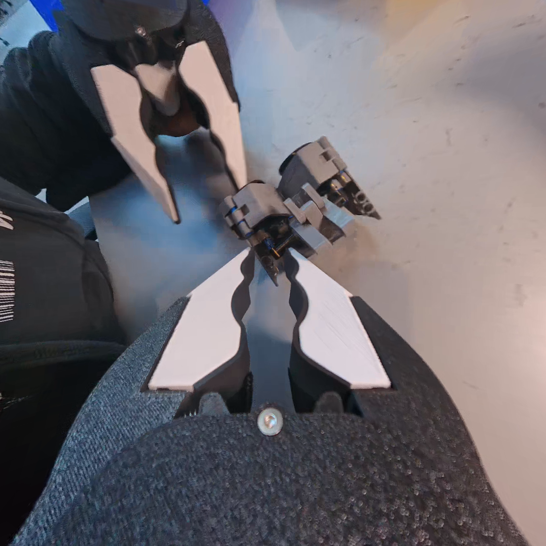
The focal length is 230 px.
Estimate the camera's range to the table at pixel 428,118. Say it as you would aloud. eighteen centimetres
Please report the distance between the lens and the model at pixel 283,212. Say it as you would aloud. thirteen centimetres
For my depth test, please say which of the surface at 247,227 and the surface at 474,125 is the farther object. the surface at 474,125
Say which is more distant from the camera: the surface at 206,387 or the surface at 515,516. the surface at 515,516
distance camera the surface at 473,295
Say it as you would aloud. thirteen centimetres
